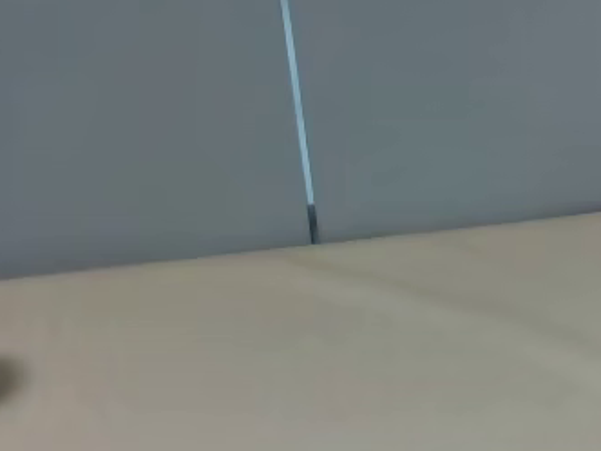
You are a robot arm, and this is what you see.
Q: Tell me how far into the scene the surface at [35, 366] sits, measured from the camera.
a: 121.8 cm b: 64.5 cm
A: b
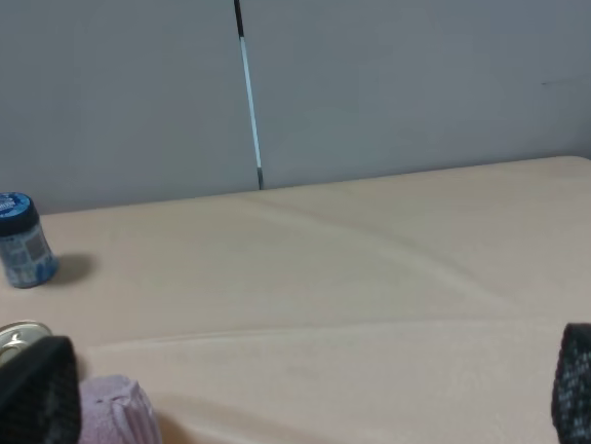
Q: Tell me how far into the scene the surface at [68, 371] sits, measured from the camera.
a: 18.7 cm b: 10.5 cm
A: b
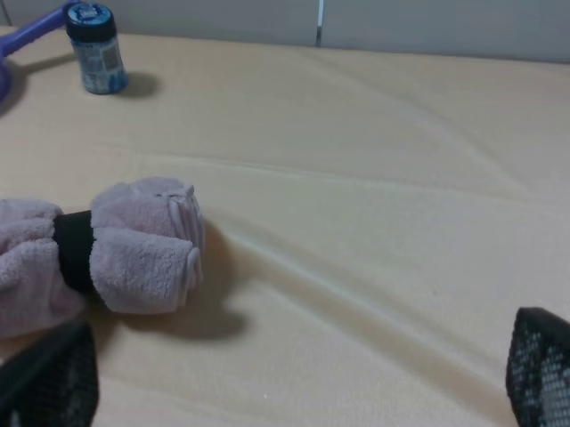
Q: Tell me how far into the scene the surface at [555, 199] sits, measured from the camera.
a: 51.9 cm b: 125.4 cm c: 80.7 cm
A: a
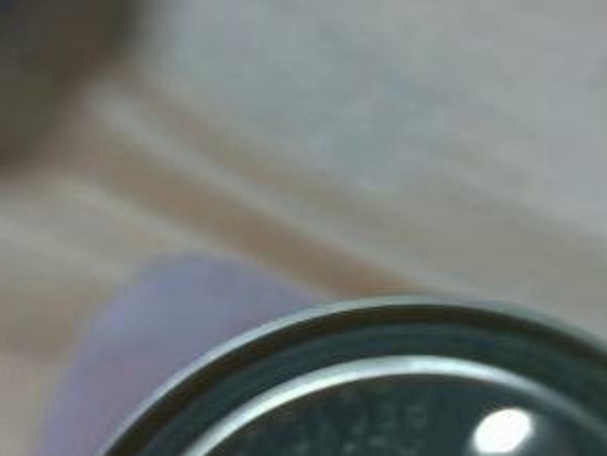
Q: Tell me how far into the scene the surface at [326, 215] sits, measured from the camera.
a: 7.2 cm b: 3.6 cm c: 28.6 cm d: 14.4 cm
A: c
